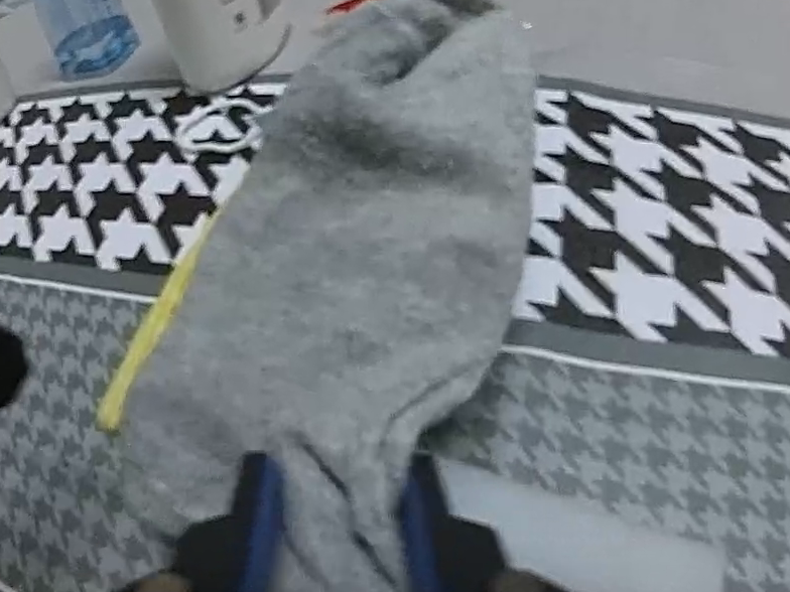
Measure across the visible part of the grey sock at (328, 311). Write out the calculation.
Physical size ≈ 7.2 cm
Edge pixels: (197, 269), (490, 363)
Size in pixels = √((490 − 197)² + (363 − 269)²) = 308 px
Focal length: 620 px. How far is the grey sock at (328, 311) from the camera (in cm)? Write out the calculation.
Distance = focal length × physical size ÷ size in pixels = 620 × 7.2 ÷ 308 = 14.5 cm
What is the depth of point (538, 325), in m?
0.17
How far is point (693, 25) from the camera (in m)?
0.25
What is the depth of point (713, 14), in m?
0.26
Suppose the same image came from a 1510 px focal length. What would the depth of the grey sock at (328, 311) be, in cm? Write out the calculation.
Distance = focal length × physical size ÷ size in pixels = 1510 × 7.2 ÷ 308 = 35.3 cm
